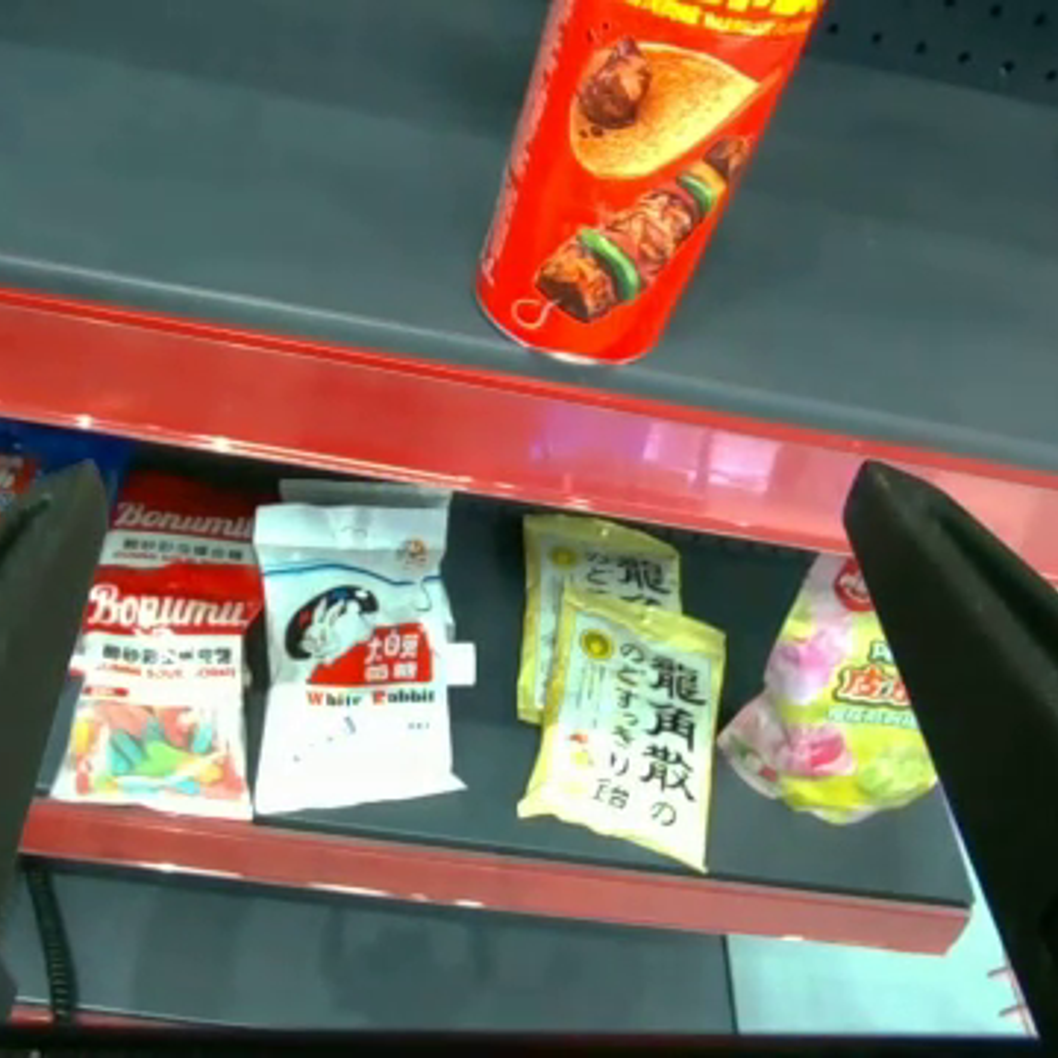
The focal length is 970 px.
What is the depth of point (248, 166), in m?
0.36
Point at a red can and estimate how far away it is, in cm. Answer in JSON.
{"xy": [656, 83], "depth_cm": 24.4}
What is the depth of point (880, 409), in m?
0.33
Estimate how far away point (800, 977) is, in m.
1.12
